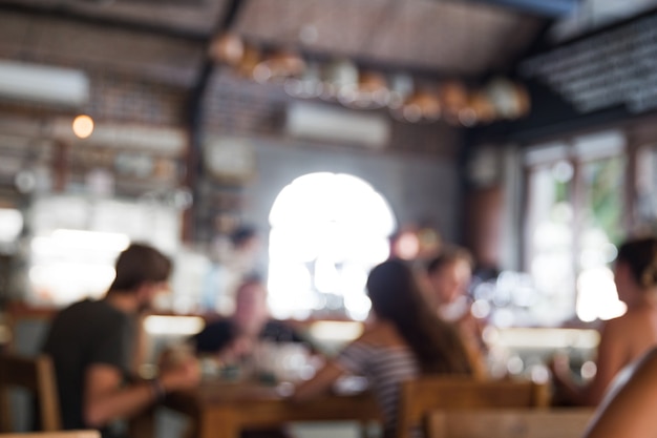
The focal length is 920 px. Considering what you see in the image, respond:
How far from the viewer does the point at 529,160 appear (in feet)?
32.1

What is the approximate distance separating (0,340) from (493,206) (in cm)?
533

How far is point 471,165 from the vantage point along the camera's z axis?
1024 centimetres

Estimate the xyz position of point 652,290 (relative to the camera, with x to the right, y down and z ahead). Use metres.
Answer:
(1.12, 0.25, 3.17)

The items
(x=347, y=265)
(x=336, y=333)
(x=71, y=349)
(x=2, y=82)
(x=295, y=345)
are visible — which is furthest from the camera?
(x=347, y=265)

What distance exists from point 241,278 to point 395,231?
2.74 meters

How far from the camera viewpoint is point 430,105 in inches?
315

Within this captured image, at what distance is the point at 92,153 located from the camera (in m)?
8.59

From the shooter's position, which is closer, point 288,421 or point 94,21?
point 288,421

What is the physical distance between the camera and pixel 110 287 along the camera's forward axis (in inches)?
121

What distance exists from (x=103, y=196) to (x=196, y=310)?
2.32 meters

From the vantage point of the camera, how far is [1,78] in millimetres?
8141

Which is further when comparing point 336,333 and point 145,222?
point 145,222

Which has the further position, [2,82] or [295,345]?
[2,82]

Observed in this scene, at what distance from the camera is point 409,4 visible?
29.4ft

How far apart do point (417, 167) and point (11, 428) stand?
812cm

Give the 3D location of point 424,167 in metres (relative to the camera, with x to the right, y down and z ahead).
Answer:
(1.08, -0.58, 10.29)

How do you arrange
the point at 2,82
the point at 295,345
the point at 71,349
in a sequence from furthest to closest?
1. the point at 2,82
2. the point at 295,345
3. the point at 71,349

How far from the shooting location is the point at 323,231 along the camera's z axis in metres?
10.0

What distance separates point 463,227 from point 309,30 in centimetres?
288

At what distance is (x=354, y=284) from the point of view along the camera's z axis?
9.94 metres

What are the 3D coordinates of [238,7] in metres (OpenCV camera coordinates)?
(-0.82, -1.93, 8.41)

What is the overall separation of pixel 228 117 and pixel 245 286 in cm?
509
